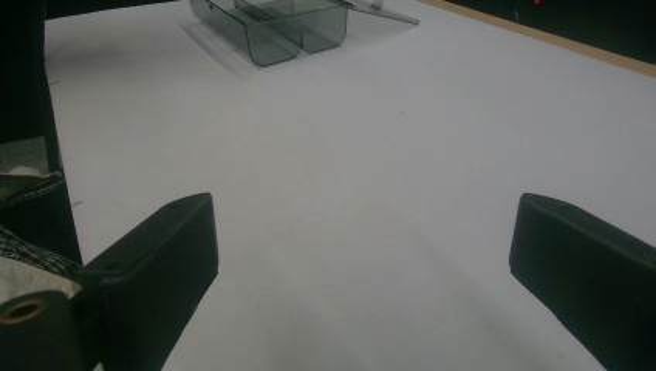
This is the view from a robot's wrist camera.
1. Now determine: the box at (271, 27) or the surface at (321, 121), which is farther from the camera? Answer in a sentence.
Between the box at (271, 27) and the surface at (321, 121), the greater distance from the camera belongs to the box at (271, 27).
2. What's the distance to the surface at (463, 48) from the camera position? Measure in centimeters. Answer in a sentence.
Seen from the camera, the surface at (463, 48) lies at a depth of 39.2 cm.
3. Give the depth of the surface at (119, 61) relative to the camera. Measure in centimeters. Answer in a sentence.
The surface at (119, 61) lies at roughly 35.8 cm from the camera.
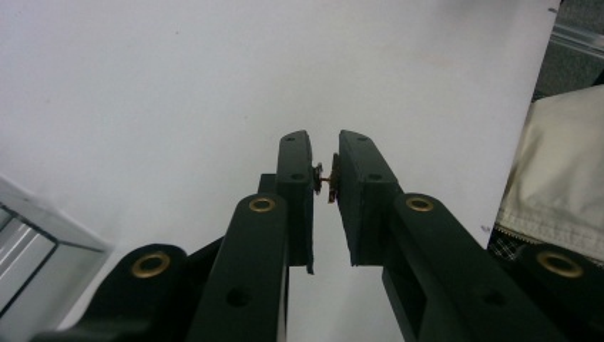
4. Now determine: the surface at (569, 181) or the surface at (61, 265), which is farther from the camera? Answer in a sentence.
Between the surface at (569, 181) and the surface at (61, 265), the greater distance from the camera belongs to the surface at (569, 181).
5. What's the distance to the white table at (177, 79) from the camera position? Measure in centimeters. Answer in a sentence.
Seen from the camera, the white table at (177, 79) lies at a depth of 21.6 cm.
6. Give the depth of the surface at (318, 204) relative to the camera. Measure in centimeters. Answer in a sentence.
The surface at (318, 204) lies at roughly 17.7 cm from the camera.
